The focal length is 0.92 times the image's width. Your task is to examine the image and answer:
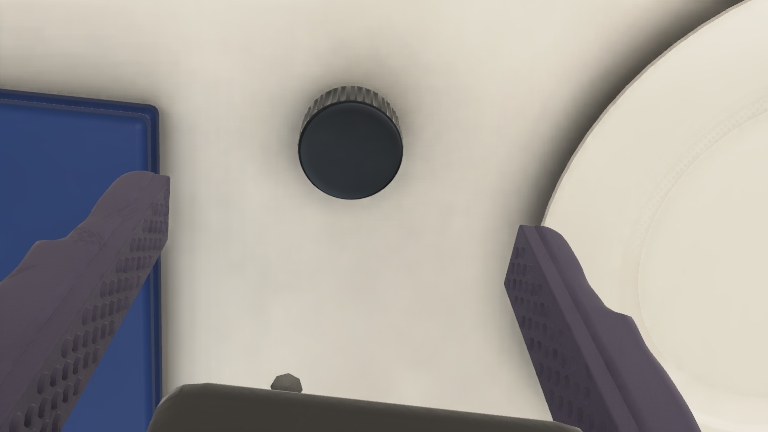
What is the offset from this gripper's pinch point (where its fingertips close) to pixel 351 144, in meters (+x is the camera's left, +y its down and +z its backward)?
(0.000, -0.025, -0.044)

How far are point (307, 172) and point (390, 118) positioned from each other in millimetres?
30

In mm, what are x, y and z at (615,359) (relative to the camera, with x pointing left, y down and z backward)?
(-39, 24, -119)

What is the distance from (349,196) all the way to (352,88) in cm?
3.3

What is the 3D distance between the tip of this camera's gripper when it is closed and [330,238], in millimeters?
77

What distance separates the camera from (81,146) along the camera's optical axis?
209 millimetres

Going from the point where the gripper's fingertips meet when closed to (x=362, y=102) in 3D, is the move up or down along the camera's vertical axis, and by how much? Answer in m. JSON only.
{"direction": "up", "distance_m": 0.037}

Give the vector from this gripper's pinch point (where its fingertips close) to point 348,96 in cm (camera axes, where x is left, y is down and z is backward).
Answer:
(0.1, -3.9, -4.2)

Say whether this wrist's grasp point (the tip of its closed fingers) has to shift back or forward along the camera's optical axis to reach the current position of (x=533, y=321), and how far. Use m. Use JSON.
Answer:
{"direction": "back", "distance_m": 0.020}

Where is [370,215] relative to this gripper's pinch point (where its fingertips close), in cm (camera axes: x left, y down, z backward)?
(-0.5, -0.4, -7.3)

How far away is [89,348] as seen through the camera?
0.383 feet

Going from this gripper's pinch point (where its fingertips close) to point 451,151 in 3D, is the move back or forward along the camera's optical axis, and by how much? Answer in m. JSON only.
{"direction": "forward", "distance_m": 0.065}

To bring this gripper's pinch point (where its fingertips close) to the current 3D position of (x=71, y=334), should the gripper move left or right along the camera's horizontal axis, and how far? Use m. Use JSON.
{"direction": "left", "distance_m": 0.037}

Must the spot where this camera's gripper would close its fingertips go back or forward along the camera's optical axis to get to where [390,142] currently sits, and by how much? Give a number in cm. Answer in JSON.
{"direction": "forward", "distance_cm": 4.4}

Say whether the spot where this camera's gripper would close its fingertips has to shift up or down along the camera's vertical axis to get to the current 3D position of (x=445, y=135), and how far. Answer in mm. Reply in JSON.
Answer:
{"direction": "up", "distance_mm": 30}

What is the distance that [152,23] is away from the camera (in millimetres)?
213

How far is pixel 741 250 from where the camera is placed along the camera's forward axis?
0.25m

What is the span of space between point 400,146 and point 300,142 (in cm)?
3.0

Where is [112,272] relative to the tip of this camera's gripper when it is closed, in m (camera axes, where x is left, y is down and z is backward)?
(0.038, 0.006, 0.044)

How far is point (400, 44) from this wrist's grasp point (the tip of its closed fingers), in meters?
0.08
